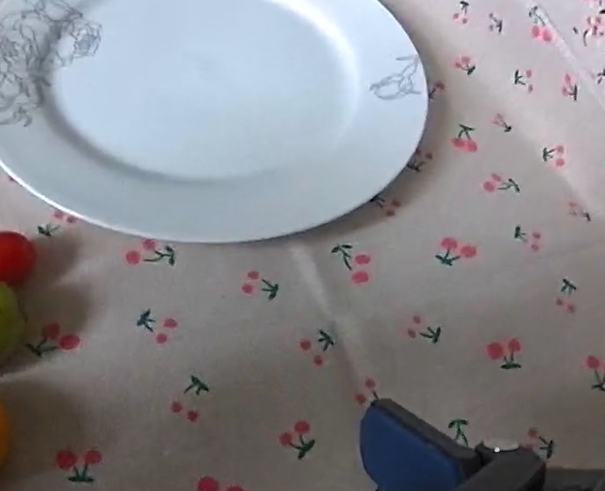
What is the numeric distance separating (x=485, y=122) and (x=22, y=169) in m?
0.212

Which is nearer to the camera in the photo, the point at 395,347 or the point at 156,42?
the point at 395,347

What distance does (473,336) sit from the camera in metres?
0.233

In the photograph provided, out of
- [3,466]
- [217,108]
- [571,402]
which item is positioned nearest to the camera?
[3,466]

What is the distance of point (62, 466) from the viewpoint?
0.181 metres

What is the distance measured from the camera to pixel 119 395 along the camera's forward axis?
19.8cm

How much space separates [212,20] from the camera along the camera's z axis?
0.306m

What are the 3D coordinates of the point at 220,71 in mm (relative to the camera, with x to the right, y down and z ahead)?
(-35, -79, 286)

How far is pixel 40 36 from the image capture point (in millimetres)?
274

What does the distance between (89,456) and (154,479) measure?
0.84 inches

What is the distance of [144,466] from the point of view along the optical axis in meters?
0.187

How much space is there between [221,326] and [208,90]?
11.3 cm

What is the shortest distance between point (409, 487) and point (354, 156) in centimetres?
16.8

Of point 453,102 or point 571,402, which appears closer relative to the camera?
point 571,402

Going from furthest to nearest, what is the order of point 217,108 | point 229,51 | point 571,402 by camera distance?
point 229,51, point 217,108, point 571,402

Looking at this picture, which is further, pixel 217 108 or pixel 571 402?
pixel 217 108

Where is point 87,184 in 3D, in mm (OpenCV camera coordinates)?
(-78, -23, 229)

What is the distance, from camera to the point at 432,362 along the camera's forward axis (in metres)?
0.224

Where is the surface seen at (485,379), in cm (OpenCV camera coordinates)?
(6.7, 4.7, 22.4)

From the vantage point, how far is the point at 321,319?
0.745 ft

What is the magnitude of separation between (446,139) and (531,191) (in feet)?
0.148

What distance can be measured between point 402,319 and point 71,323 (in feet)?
0.381

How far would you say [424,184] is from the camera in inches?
10.70
